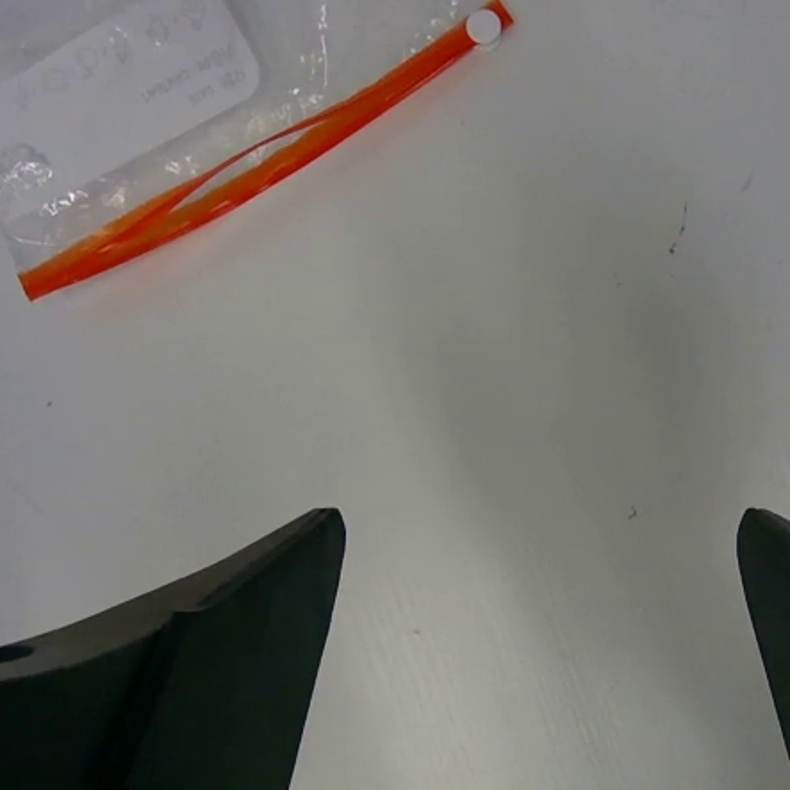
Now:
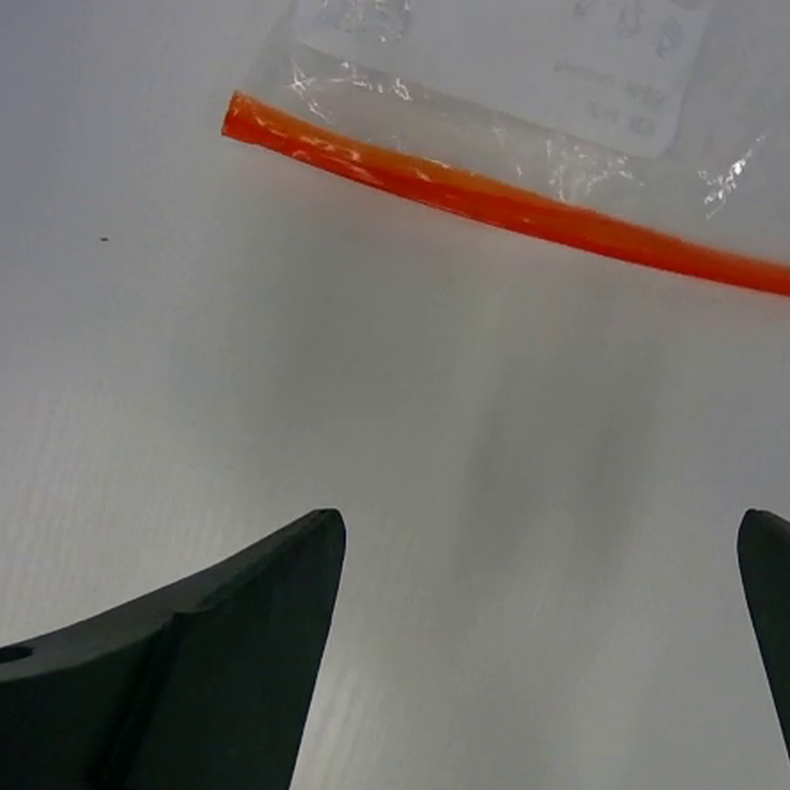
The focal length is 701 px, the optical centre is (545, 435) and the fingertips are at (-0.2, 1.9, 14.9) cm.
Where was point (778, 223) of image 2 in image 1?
[378, 38]
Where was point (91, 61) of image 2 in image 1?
out of view
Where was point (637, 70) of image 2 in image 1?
[194, 51]
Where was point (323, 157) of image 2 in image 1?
[91, 260]
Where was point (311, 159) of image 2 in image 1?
[87, 271]
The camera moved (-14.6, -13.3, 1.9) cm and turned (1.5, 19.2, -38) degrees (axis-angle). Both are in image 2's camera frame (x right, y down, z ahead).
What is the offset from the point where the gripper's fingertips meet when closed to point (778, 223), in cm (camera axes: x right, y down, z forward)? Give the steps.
Same point in image 1: (378, 38)
Lens distortion: small
With the camera's turn undone = (378, 38) rotated by (-1.5, -19.2, 38) degrees = (435, -63)
Parallax in x = 435 - 778 = -343 px
Pixels from centre = 435 - 545 = -110 px
Depth = (focal length * move right - pixels from centre * move ahead) / parallax = (701 * (-14.6) - (-110) * 1.9) / (-343) = (-10234.6 - (-209)) / (-343) = -10025.6 / (-343) = 29.2 cm
Right of the camera = (x - centre x) * depth / focal length = (778 - 545) * 29.2 / 701 = 9.7 cm
Down from the camera = (y - centre y) * depth / focal length = (223 - 435) * 29.2 / 701 = -8.8 cm
Offset = (right, down, depth) - fingertips = (9.7, -8.8, 29.2) - (-0.2, 1.9, 14.9) = (9.9, -10.7, 14.3) cm
If I closed now, would that point be between the fingertips? no
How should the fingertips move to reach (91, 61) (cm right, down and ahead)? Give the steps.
Same point in image 1: out of view, so can't triangulate
Depth by eye: about 22.7 cm
Right of the camera: about -14.9 cm
Down from the camera: about -12.3 cm
Offset = (right, down, depth) - fingertips = (-14.9, -12.3, 22.7) - (-0.2, 1.9, 14.9) = (-14.7, -14.2, 7.8) cm
If I closed now, would that point be between the fingertips? no
